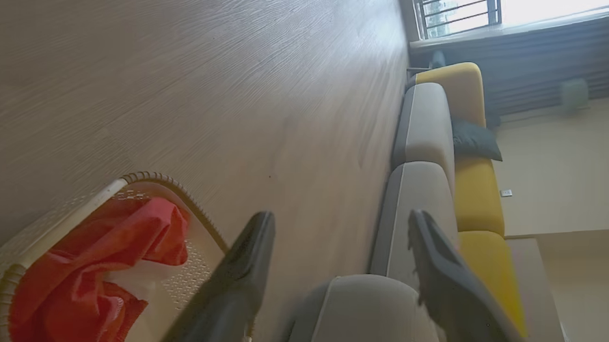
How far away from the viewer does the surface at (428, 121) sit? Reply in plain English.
The estimated depth of the surface at (428, 121) from the camera is 2173 mm.

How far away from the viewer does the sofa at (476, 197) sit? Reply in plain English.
The estimated depth of the sofa at (476, 197) from the camera is 2147 mm.

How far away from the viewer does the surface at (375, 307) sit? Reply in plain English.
The estimated depth of the surface at (375, 307) from the camera is 724 mm.

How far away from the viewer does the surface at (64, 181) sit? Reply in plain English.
The estimated depth of the surface at (64, 181) from the camera is 469 mm.

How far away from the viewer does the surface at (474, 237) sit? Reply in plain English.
The estimated depth of the surface at (474, 237) from the camera is 1908 mm.

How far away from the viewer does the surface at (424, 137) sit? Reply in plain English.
The estimated depth of the surface at (424, 137) from the camera is 2022 mm.

